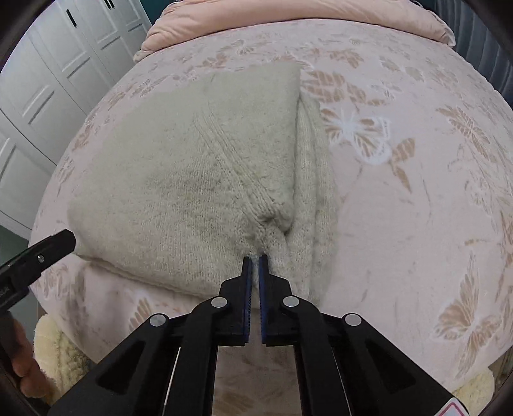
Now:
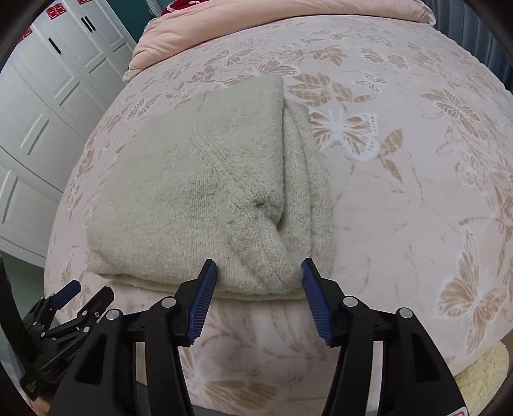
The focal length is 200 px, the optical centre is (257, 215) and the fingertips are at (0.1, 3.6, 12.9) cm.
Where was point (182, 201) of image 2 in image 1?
[175, 191]
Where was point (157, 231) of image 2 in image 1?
[145, 222]
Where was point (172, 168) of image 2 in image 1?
[167, 150]
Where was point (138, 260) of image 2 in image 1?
[120, 249]
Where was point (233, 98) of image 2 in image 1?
[244, 81]
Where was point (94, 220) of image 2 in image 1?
[76, 194]
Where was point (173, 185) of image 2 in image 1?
[166, 170]
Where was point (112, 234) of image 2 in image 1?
[94, 215]
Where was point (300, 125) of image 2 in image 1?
[312, 120]
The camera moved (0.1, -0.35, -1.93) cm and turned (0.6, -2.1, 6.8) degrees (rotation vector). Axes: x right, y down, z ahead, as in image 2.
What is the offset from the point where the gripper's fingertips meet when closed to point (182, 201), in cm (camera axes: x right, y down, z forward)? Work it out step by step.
In image 1: (175, 191)
Lens distortion: small
Corrected for the turn = (175, 191) rotated by (-0.6, 2.1, -6.8) degrees = (181, 203)
Shift in y = 203 - 201 = 2 px, too small to triangulate
Depth by eye ~ 14.1 cm
Right of the camera ~ -5.6 cm
Down from the camera ~ -1.0 cm
From the fingertips = (right, down, depth) - fingertips = (-5.6, -1.0, 14.1) - (0.1, 3.6, 12.9) = (-5.7, -4.6, 1.2) cm
Between the fingers? no
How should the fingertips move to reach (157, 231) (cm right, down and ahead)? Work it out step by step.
In image 1: (145, 222)
Lens distortion: too large to triangulate
Depth by eye ~ 13.6 cm
Right of the camera ~ -7.5 cm
Down from the camera ~ 1.2 cm
From the fingertips = (right, down, depth) - fingertips = (-7.5, 1.2, 13.6) - (0.1, 3.6, 12.9) = (-7.6, -2.4, 0.7) cm
Between the fingers? no
